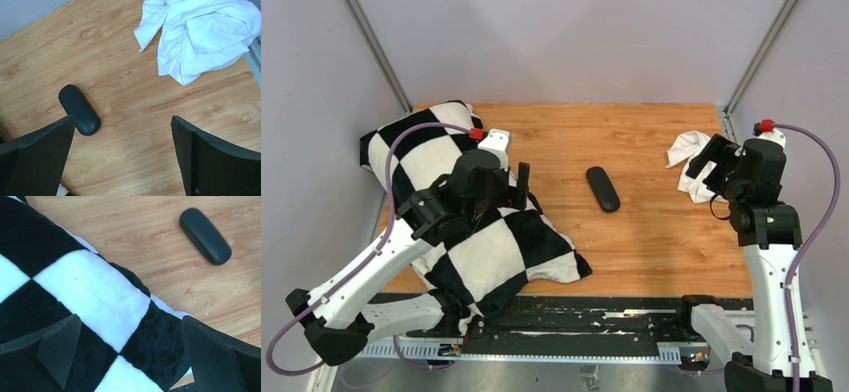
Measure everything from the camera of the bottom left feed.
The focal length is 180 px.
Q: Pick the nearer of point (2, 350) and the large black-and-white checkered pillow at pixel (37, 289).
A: point (2, 350)
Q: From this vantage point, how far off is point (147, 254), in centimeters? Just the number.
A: 44.0
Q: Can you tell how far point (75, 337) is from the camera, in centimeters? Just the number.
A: 13.8
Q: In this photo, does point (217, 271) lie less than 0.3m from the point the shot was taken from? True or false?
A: false
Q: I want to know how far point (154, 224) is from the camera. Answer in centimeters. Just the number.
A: 45.4
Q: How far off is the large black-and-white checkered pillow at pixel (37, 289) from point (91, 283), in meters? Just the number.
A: 0.068
